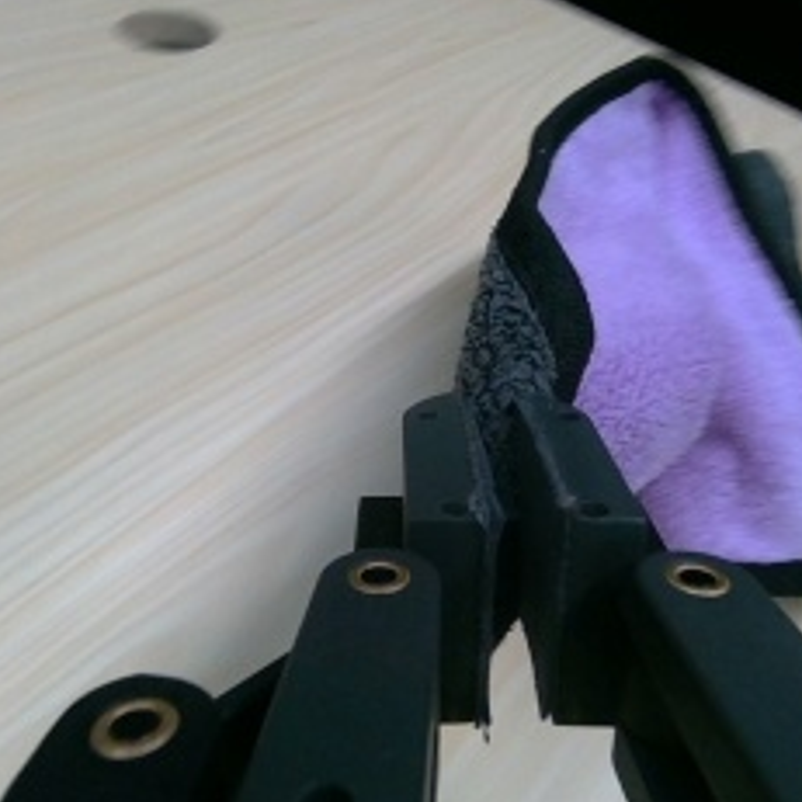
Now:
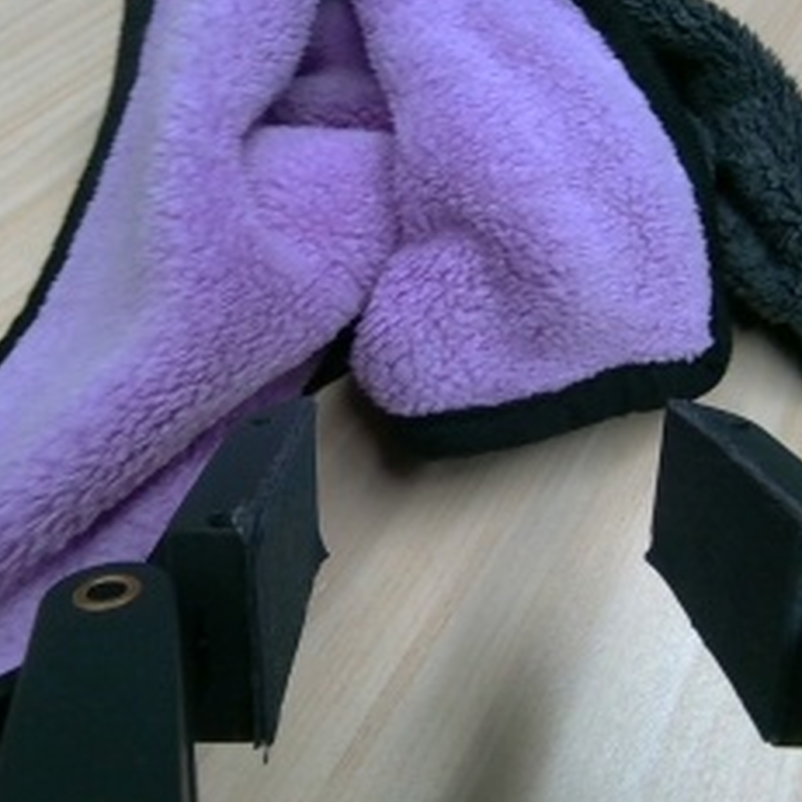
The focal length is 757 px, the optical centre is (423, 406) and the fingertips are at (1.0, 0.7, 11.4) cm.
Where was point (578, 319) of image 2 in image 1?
[787, 520]
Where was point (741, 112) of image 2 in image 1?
out of view
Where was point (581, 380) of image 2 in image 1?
[780, 561]
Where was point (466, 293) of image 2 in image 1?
[720, 483]
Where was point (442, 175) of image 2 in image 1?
[728, 404]
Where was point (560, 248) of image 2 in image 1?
[789, 471]
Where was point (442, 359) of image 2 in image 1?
[698, 522]
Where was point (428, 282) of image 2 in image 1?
[697, 471]
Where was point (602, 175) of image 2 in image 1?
out of view
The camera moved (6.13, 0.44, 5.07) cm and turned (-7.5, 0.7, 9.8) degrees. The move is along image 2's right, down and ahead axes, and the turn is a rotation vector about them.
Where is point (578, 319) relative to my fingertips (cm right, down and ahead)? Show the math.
Match in image 1: (787, 520)
Lens distortion: small
Without the rotation = (787, 520) rotated by (7.5, -0.7, -9.8) degrees = (779, 358)
Shift in x = 779 - 578 = 201 px
Pixels from centre = 779 - 423 = 356 px
Depth = (focal length * move right - pixels from centre * move ahead) / shift = (757 * 6.13 - 356 * 5.07) / 201 = (4640.41 - 1804.92) / 201 = 2835.49 / 201 = 14.1 cm
Right of the camera = (x - centre x) * depth / focal length = (578 - 423) * 14.1 / 757 = 2.9 cm
Down from the camera = (y - centre y) * depth / focal length = (319 - 406) * 14.1 / 757 = -1.6 cm
From the fingertips = (right, down, depth) - fingertips = (2.9, -1.6, 14.1) - (1.0, 0.7, 11.4) = (1.9, -2.3, 2.7) cm
Between the fingers? no
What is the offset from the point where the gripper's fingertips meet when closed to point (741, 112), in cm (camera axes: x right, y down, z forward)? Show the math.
Match in image 1: out of view, so can't triangulate
Depth: about 16.2 cm
Right of the camera = (x - centre x) * depth / focal length = (741 - 423) * 16.2 / 757 = 6.8 cm
Down from the camera = (y - centre y) * depth / focal length = (112 - 406) * 16.2 / 757 = -6.3 cm
From the fingertips = (right, down, depth) - fingertips = (6.8, -6.3, 16.2) - (1.0, 0.7, 11.4) = (5.8, -7.0, 4.8) cm
Between the fingers? no
